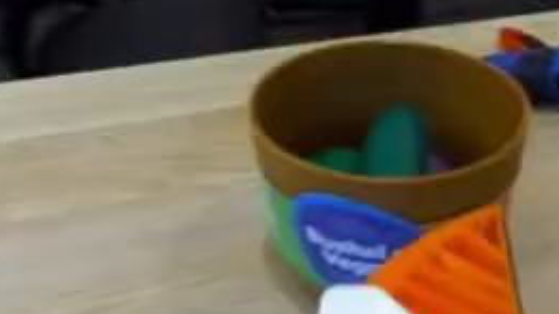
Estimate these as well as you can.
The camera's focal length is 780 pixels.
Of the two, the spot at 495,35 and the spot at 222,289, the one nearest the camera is the spot at 222,289.
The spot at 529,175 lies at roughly 493 millimetres from the camera.
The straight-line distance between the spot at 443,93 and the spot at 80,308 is 221 millimetres.
